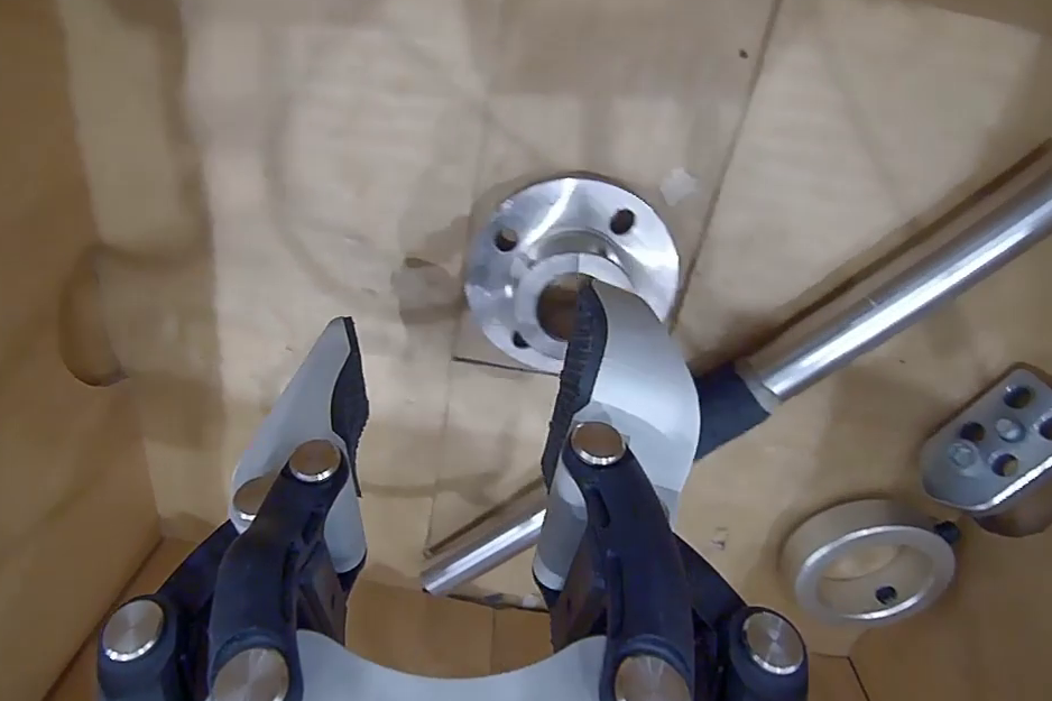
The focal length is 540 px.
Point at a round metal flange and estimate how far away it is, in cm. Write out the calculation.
Position in the image: (561, 203)
Edge pixels: (470, 311), (664, 223)
Apparent size = sqrt((664 - 470)^2 + (311 - 223)^2) = 213 px
Real size: about 5.9 cm
Depth = focal length * real size / apparent size = 540 * 5.9 / 213 = 15.0 cm
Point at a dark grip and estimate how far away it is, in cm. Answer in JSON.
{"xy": [734, 409], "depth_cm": 15.2}
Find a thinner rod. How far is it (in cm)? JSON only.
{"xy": [477, 557], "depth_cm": 19.8}
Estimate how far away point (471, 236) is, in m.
0.151
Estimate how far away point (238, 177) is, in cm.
15.0
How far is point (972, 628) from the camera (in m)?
0.156
